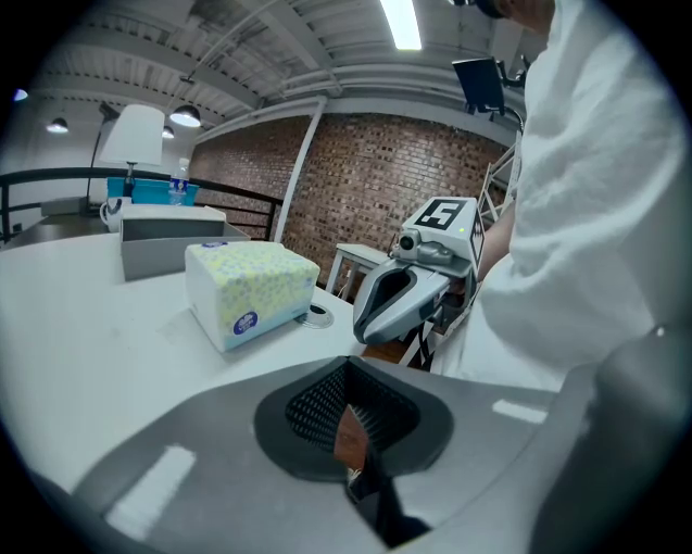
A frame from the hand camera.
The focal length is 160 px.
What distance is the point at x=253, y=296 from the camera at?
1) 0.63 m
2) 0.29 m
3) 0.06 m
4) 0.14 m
4

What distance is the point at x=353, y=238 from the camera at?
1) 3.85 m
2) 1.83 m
2

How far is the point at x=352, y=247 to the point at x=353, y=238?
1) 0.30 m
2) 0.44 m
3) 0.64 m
3

